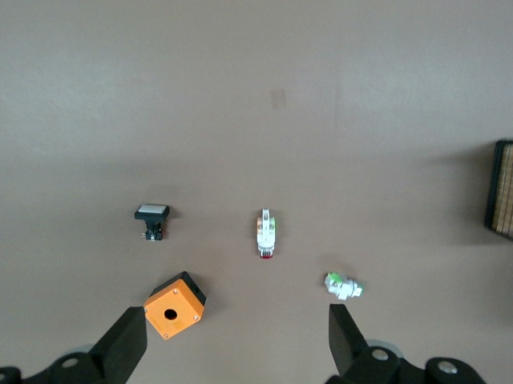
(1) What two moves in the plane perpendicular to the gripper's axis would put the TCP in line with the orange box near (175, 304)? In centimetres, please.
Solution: 13.0 cm left, then 15.0 cm down
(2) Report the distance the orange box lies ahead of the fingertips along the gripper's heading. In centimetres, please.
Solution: 33.9 cm
